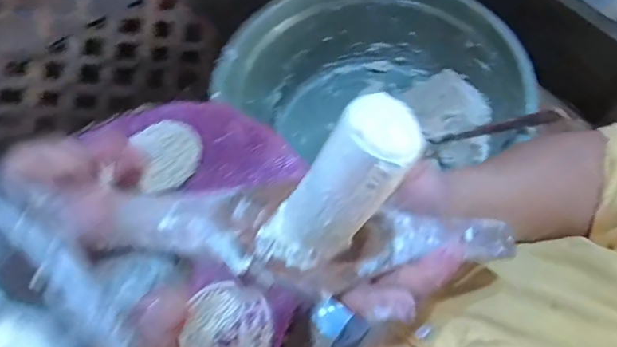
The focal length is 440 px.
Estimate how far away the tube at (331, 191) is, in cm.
18.2
